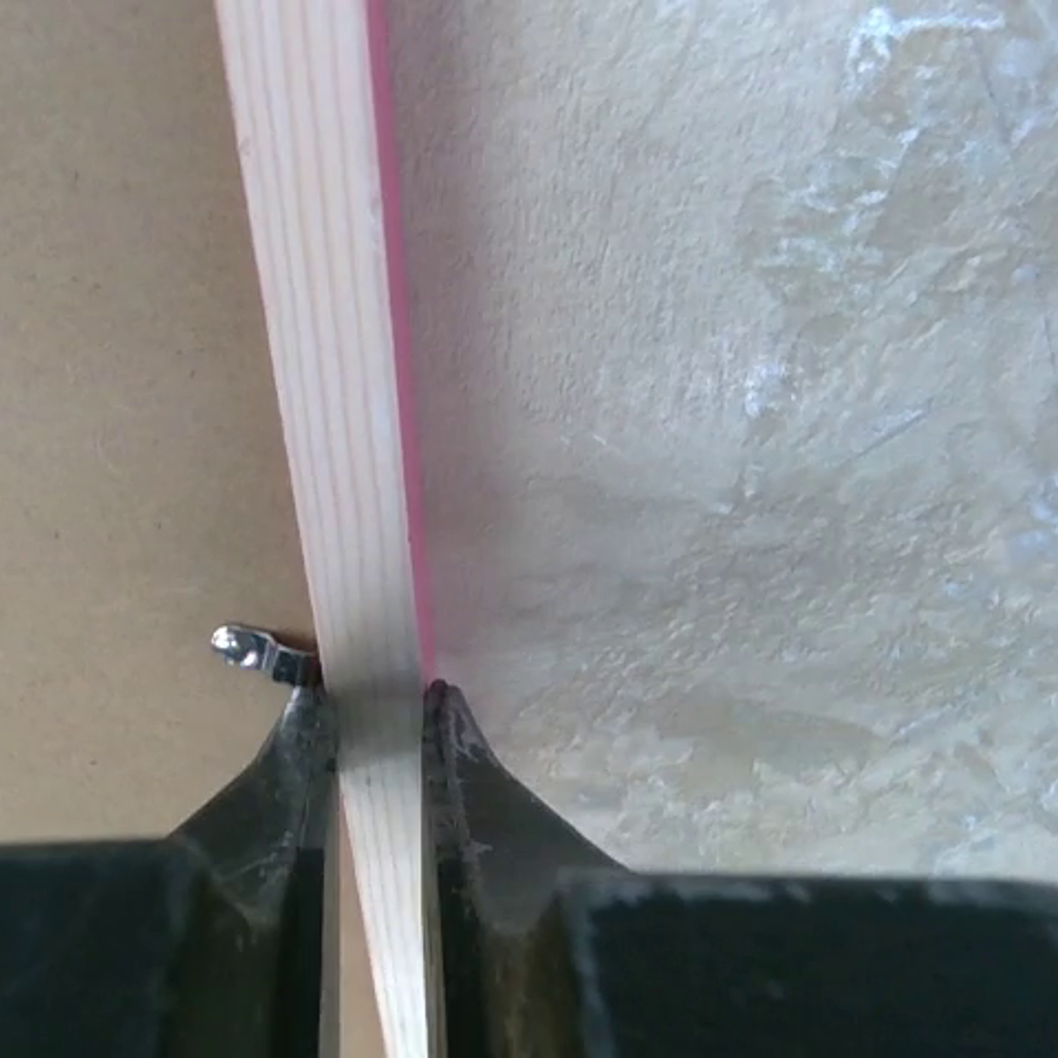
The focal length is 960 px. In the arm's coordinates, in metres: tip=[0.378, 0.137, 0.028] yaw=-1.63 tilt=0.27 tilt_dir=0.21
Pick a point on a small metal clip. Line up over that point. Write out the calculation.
Small metal clip: pixel (247, 649)
Spot straight below the gripper: (392, 668)
Error right in the image ≈ -0.022 m
Error up in the image ≈ 0.007 m
Image right, in the arm's axes = (cos(yaw), sin(yaw)) = (cos(-1.63), sin(-1.63)) = (-0.059, -0.998)
Image up, in the arm's axes = (-sin(yaw), cos(yaw)) = (0.998, -0.059)
Move = error right * image right + error up * image up = -0.022 * (-0.059, -0.998) + 0.007 * (0.998, -0.059) = (0.008, 0.022) m
New position = tip + move = (0.378, 0.137) + (0.008, 0.022) = (0.386, 0.159) m
Length of the move = sqrt(0.008^2 + 0.022^2) = 0.023 m
Already lined up (within 0.02 m)? 0.023 >= 0.02, so no
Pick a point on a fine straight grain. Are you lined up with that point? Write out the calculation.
Fine straight grain: pixel (300, 42)
Spot straight below the gripper: (392, 668)
Error right in the image ≈ -0.006 m
Error up in the image ≈ 0.093 m
Image right, in the arm's axes = (cos(yaw), sin(yaw)) = (cos(-1.63), sin(-1.63)) = (-0.059, -0.998)
Image up, in the arm's axes = (-sin(yaw), cos(yaw)) = (0.998, -0.059)
Move = error right * image right + error up * image up = -0.006 * (-0.059, -0.998) + 0.093 * (0.998, -0.059) = (0.093, 0.001) m
New position = tip + move = (0.378, 0.137) + (0.093, 0.001) = (0.471, 0.138) m
Length of the move = sqrt(0.093^2 + 0.001^2) = 0.093 m
Lined up (within 0.02 m)? 0.093 >= 0.02, so no
